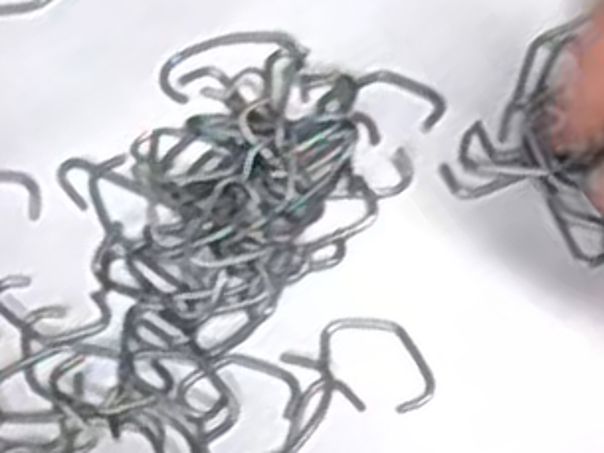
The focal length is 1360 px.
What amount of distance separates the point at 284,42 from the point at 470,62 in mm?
49

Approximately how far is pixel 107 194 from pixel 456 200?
0.090 m

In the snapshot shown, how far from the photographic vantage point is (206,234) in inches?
13.59

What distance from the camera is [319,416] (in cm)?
33.3

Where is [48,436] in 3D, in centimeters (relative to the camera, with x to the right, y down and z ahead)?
(-6.3, 5.2, 33.2)

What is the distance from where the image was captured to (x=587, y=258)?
342 millimetres

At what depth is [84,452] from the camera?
33.0 cm

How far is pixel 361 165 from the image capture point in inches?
13.94

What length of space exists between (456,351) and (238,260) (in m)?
0.060

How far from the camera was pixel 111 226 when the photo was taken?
0.350 metres

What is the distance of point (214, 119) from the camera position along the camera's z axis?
358 mm

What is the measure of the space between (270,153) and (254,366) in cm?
5.5

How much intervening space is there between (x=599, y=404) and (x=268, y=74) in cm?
12.1

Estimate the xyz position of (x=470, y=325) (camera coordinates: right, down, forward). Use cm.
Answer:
(4.2, 2.5, 33.8)

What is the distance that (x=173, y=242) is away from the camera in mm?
346

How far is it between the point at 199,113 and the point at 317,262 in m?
0.051

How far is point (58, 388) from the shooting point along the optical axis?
33.6 centimetres

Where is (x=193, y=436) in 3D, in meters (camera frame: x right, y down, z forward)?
(-0.027, 0.052, 0.332)
